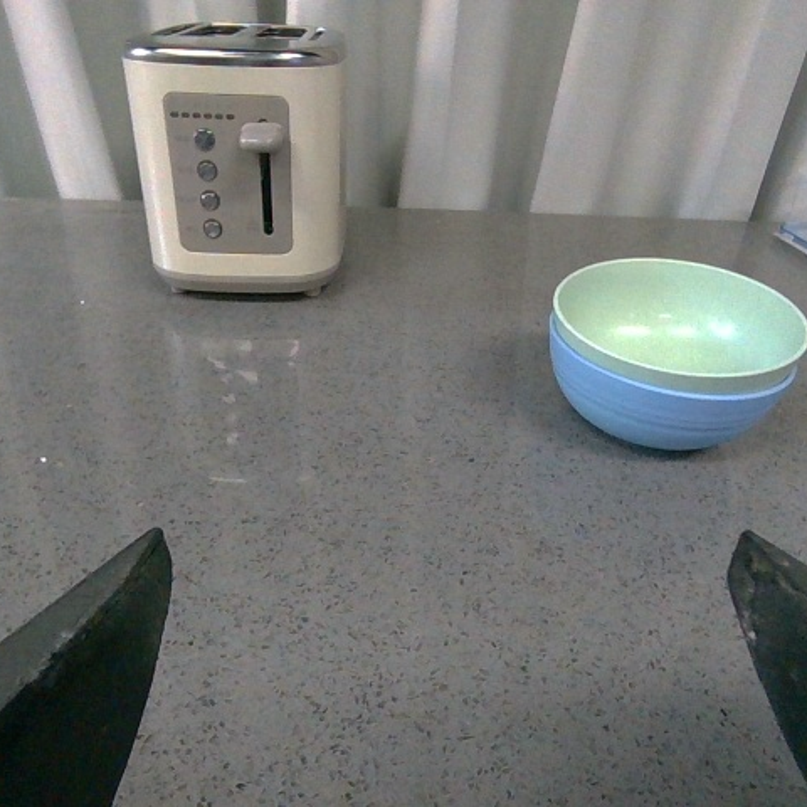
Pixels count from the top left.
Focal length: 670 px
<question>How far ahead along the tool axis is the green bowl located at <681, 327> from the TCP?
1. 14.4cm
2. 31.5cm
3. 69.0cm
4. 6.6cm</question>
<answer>2</answer>
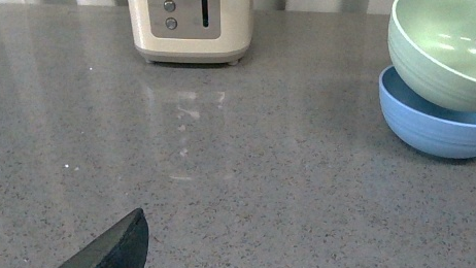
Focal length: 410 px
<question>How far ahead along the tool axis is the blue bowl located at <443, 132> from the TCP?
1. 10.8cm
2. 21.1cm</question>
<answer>2</answer>
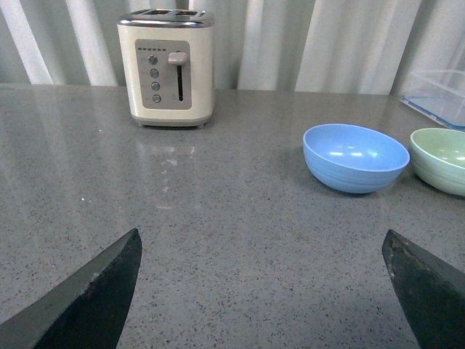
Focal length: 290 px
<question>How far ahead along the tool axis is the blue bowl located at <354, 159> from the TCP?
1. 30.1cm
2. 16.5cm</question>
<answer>1</answer>
